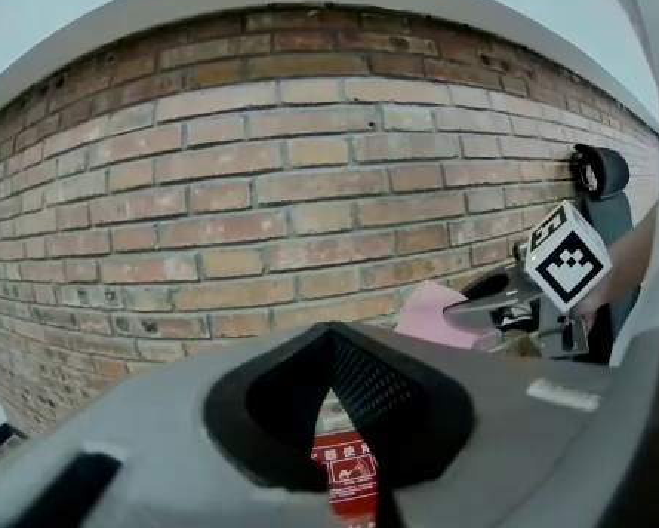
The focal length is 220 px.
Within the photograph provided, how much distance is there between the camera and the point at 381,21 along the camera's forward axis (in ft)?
0.966

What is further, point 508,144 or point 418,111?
point 508,144

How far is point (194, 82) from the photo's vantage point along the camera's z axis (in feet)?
0.934

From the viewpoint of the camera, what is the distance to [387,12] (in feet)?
0.946

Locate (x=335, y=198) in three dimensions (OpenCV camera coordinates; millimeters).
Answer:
(11, -114, 377)

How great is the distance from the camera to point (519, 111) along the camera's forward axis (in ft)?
1.264

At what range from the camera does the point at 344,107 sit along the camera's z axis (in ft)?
1.113

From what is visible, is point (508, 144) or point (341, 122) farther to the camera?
point (508, 144)

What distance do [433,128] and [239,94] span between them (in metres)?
0.381

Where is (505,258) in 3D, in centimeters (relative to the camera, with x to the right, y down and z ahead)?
(41.9, 0.5, 46.4)

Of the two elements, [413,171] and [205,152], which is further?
[413,171]

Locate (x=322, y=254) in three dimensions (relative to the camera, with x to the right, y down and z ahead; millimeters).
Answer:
(-13, -17, 395)

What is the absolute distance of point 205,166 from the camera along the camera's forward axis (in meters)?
0.330

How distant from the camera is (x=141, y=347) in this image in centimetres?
38.9

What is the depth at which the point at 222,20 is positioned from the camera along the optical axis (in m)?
0.251

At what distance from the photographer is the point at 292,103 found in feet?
1.063

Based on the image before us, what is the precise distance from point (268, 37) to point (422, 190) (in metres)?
0.427

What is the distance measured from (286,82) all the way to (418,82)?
268 millimetres

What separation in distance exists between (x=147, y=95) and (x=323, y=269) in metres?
0.484

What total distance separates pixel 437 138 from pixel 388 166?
127mm

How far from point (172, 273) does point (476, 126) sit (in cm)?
68.9
